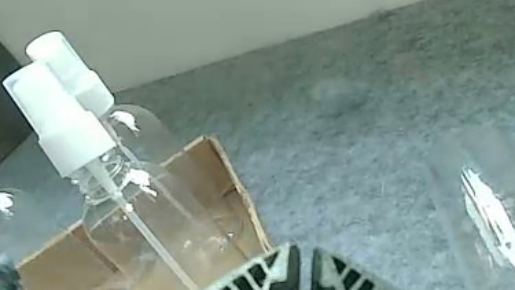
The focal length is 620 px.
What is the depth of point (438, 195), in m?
0.293
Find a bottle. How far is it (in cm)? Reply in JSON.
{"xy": [135, 128], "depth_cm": 30.4}
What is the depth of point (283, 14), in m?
0.524
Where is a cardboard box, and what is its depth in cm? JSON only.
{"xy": [69, 265], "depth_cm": 36.7}
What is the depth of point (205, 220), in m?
0.276
